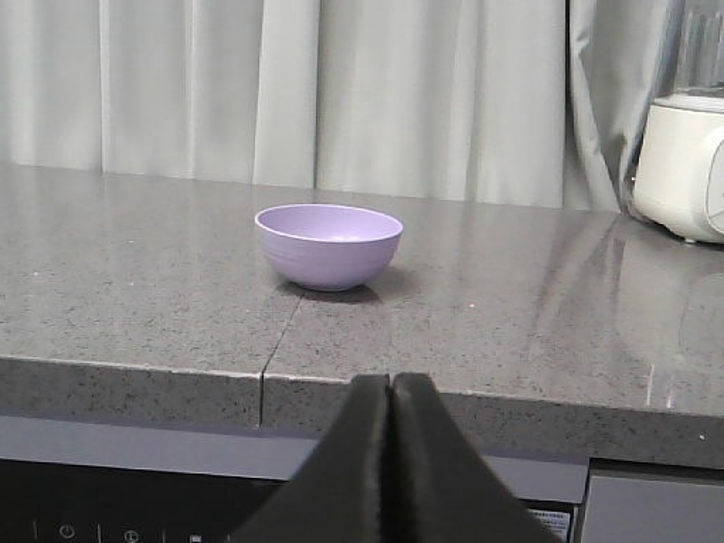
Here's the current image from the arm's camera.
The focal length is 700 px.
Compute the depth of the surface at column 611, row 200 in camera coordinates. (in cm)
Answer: Around 106.8 cm.
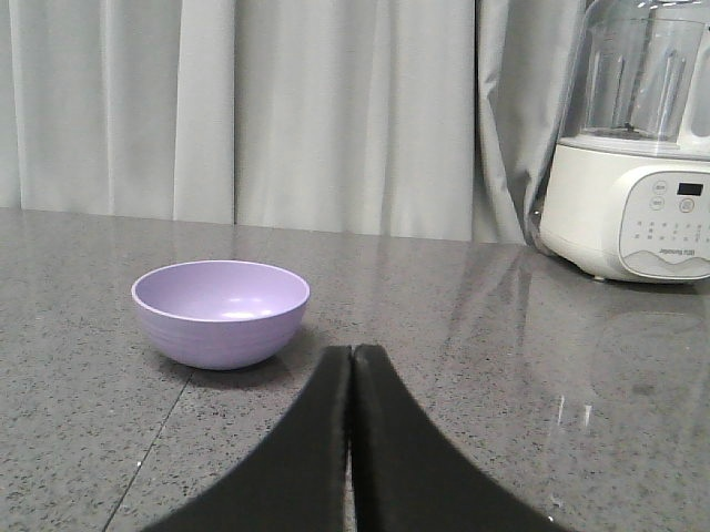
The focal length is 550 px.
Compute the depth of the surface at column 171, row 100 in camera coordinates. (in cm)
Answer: Around 84.5 cm.
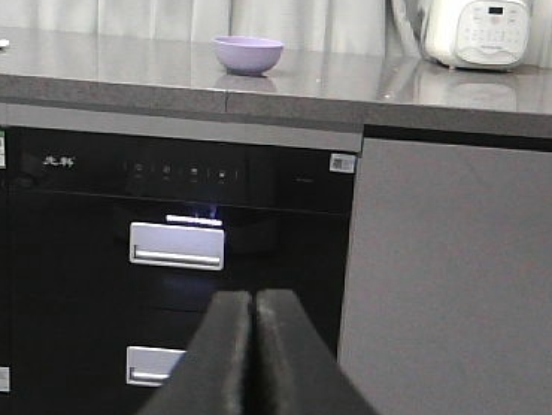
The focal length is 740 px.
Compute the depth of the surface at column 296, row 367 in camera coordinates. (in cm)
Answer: Around 9.3 cm.
